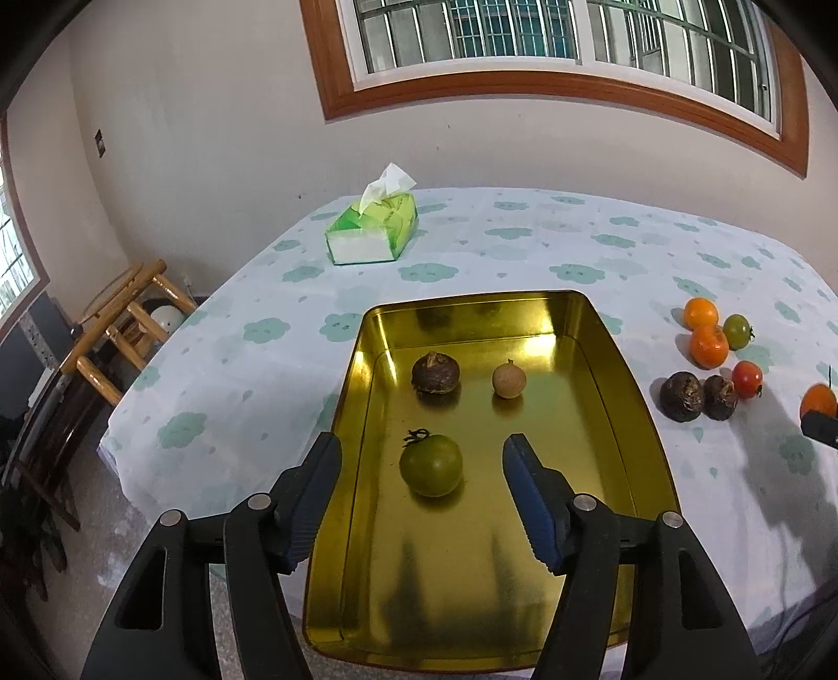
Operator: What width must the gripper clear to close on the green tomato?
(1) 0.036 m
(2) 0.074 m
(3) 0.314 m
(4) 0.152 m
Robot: (1)
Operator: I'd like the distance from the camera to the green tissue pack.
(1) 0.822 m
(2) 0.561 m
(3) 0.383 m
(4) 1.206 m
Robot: (3)
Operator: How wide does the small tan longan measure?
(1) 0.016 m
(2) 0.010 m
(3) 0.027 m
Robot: (3)
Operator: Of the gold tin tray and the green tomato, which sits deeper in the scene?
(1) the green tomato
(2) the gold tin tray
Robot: (2)
